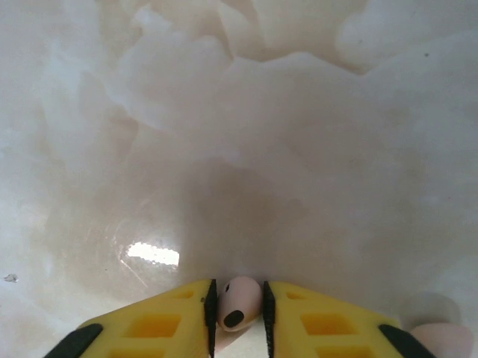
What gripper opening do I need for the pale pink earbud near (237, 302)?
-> 1.3 cm
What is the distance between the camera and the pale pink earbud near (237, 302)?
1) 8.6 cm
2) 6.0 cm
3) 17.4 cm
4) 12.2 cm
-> 1)
